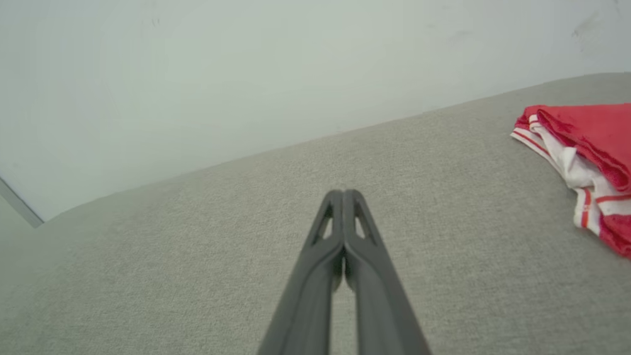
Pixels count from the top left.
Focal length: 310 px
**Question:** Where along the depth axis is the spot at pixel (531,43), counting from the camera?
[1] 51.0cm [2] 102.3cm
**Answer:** 1

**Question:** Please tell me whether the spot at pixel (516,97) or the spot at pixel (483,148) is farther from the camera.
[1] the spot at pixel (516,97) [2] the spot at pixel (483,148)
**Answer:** 1

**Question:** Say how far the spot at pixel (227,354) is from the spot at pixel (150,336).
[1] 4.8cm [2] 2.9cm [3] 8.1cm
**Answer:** 3

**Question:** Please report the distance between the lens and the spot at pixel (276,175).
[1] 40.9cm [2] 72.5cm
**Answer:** 1

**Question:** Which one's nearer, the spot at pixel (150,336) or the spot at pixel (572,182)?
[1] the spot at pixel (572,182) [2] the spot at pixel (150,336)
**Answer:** 1

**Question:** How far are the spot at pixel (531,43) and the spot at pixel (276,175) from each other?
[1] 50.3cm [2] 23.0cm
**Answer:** 1

